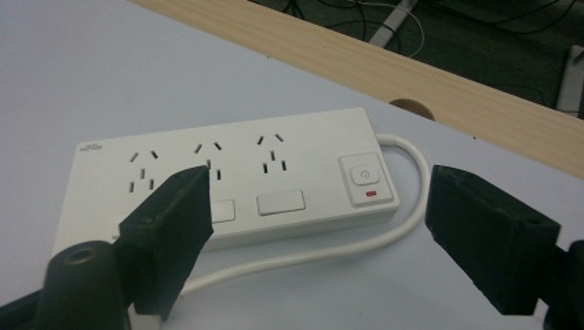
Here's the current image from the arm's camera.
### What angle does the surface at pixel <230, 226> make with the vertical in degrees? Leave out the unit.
87

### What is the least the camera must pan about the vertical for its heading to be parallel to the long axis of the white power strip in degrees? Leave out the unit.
79

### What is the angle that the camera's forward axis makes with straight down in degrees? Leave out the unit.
31

